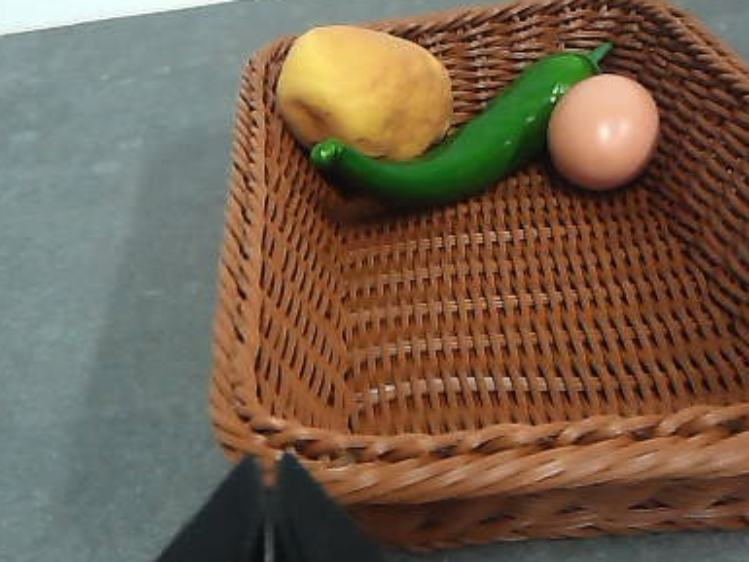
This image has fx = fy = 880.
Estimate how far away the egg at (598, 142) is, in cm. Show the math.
Physical span ≈ 4.9 cm
Endpoints: (584, 187), (621, 76)
Apparent span = √((621 - 584)² + (187 - 76)²) = 117 px
Depth = focal length · physical span / apparent span = 880 · 4.9 / 117 = 36.9 cm
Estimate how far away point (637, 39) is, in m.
0.40
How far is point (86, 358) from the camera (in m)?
0.35
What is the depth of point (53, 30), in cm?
72.8
